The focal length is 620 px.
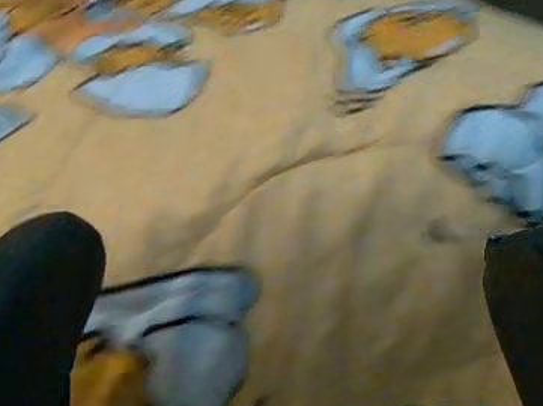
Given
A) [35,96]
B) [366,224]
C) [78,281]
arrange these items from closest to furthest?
[78,281], [366,224], [35,96]

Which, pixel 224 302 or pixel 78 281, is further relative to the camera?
pixel 224 302

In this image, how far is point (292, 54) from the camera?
0.66 meters

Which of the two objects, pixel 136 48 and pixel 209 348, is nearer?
pixel 209 348

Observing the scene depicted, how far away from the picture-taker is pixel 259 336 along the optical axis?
0.49 m

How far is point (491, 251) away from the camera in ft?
0.35

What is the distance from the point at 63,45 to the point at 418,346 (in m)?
0.53

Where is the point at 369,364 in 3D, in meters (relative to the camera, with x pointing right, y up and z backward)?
(0.084, -0.141, -0.535)

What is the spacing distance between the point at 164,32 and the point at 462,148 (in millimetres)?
394

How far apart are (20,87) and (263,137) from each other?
281 mm

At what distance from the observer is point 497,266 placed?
101 millimetres

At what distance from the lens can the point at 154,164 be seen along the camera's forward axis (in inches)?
19.85

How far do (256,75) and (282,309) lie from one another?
0.26 meters

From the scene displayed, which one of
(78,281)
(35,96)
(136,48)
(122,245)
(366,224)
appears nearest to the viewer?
(78,281)

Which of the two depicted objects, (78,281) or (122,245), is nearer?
(78,281)

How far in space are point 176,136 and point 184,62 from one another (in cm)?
15.6

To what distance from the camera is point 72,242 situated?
0.09 metres

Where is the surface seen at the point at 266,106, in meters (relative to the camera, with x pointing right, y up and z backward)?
(-0.005, 0.091, -0.573)

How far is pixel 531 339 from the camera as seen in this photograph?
0.285 feet

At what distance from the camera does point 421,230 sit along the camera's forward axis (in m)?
0.52

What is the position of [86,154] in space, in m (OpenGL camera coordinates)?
(-0.157, 0.041, -0.508)

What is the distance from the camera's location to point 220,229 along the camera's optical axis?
47.5 cm

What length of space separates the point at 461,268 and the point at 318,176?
0.15 meters
